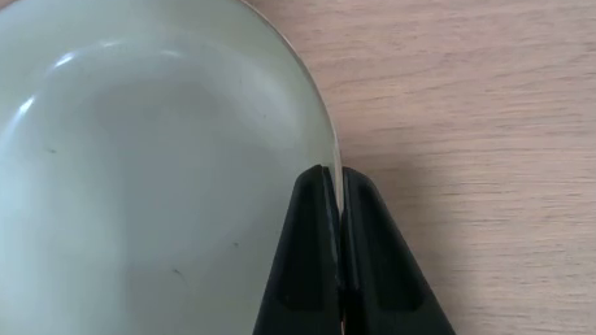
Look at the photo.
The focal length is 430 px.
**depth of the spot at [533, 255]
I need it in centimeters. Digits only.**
12.8

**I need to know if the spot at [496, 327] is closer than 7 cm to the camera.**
No

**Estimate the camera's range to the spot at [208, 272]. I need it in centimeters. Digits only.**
15.0

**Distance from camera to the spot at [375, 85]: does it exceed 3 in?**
Yes

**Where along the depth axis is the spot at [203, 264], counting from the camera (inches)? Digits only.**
5.9

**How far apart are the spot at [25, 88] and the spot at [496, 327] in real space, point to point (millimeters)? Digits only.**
180

